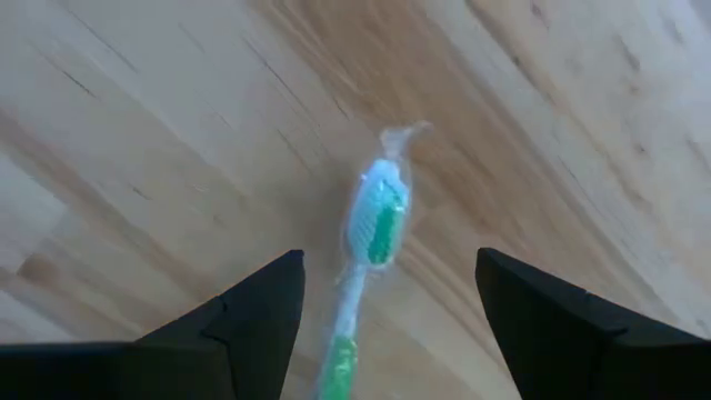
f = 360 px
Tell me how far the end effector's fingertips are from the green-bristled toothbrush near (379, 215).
Roughly 0.015 metres
